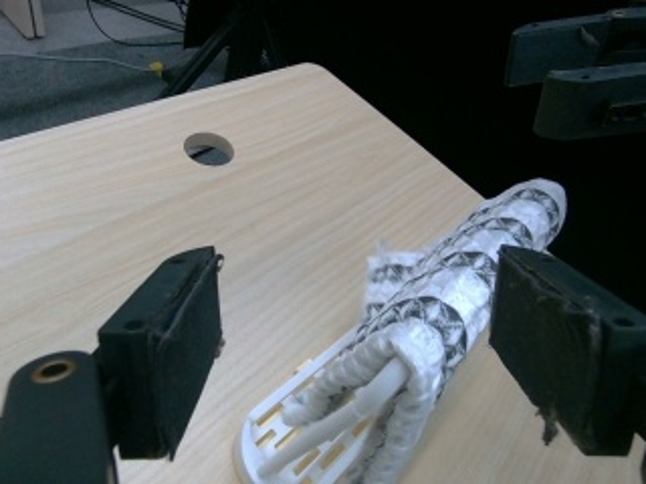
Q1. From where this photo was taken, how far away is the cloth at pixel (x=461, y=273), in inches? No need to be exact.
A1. Close to 6 inches.

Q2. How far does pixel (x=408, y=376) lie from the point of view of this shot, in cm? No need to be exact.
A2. Pixel (x=408, y=376) sits about 13 centimetres away.

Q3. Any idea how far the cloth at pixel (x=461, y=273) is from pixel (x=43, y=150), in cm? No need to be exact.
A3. 37 centimetres or so.

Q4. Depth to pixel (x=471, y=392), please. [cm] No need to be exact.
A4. Estimated at 36 centimetres.

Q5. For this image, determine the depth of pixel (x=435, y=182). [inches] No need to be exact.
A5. Approximately 21 inches.

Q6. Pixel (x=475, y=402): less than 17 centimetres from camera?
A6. No.

